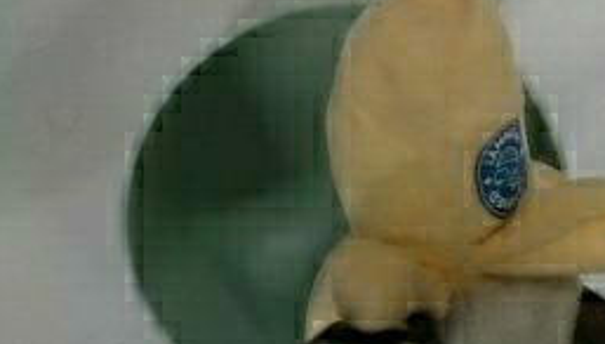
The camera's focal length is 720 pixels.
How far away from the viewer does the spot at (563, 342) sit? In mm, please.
Around 151 millimeters
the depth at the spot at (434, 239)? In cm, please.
Around 15.4 centimeters
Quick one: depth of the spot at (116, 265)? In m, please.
Around 0.273 meters
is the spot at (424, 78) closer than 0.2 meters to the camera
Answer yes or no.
Yes
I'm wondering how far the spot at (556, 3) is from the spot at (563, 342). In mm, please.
Around 166 millimeters
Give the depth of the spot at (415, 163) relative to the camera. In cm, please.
Around 15.3 centimeters
